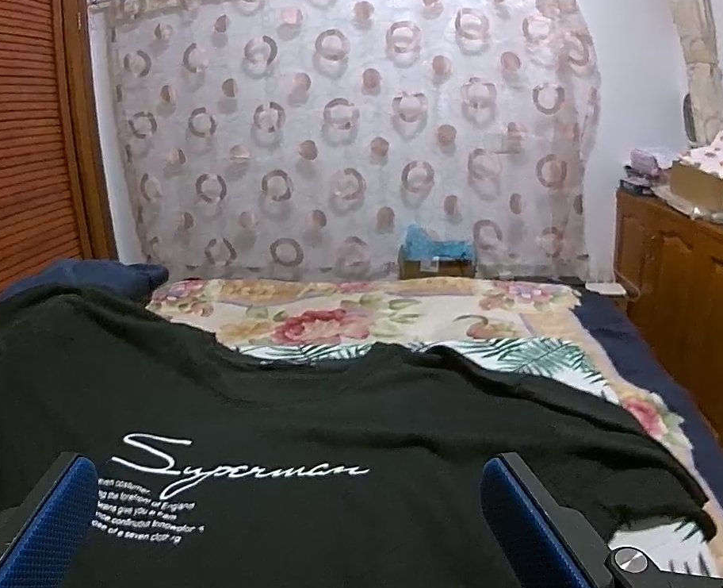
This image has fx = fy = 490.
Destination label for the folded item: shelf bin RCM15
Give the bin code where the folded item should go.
RCM15

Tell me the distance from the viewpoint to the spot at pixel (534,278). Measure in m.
2.29

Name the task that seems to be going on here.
folding or laying out a shirt

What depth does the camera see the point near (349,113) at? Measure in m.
2.21

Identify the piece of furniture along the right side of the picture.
It is a brown wooden cabinet with panelled doors.

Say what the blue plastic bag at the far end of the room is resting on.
a cardboard box

